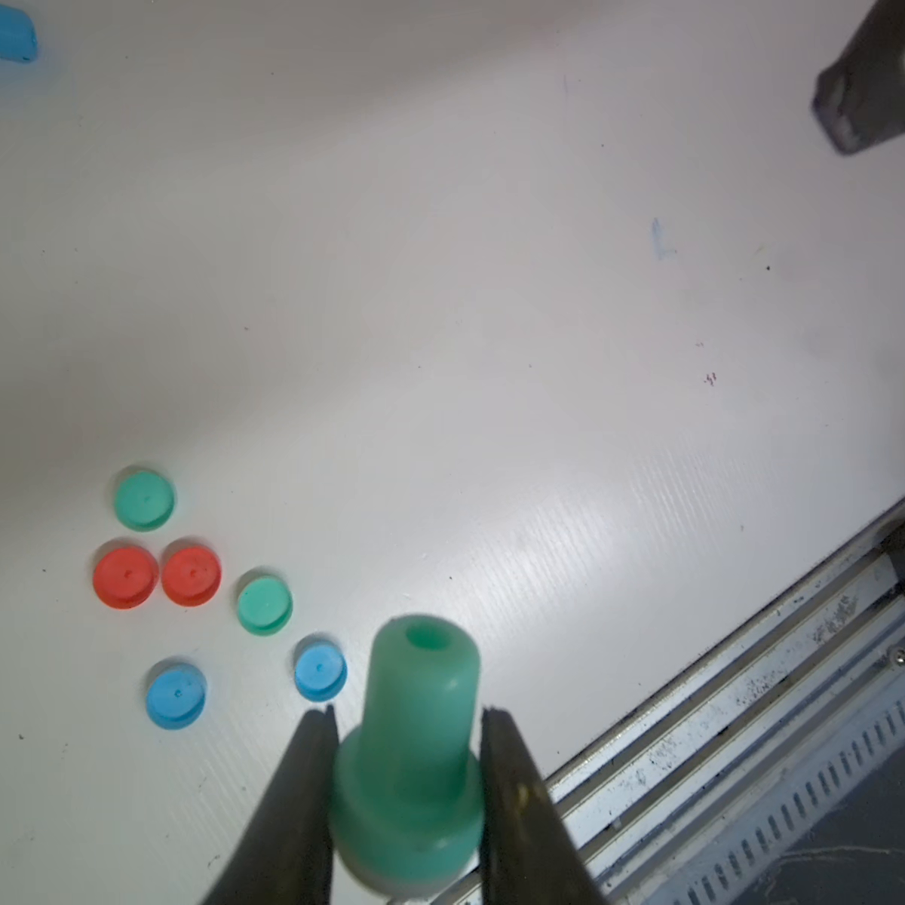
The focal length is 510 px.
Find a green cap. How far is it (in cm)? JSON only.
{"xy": [406, 805], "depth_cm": 8.0}
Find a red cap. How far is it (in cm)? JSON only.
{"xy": [191, 567], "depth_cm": 24.1}
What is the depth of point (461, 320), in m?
0.273
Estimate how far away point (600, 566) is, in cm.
29.1
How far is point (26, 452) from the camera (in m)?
0.229
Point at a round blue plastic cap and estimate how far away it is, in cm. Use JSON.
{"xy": [180, 689], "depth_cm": 24.0}
